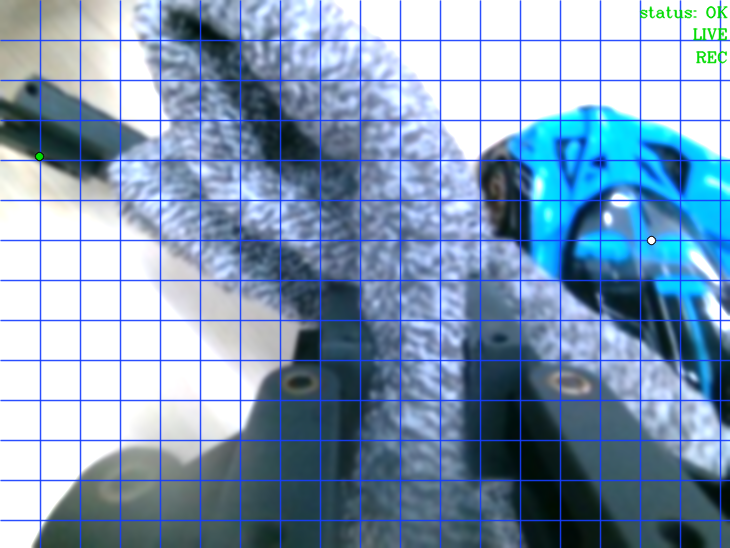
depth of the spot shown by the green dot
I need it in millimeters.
125 mm

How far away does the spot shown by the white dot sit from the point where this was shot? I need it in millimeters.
122 mm

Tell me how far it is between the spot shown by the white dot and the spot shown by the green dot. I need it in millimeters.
155 mm

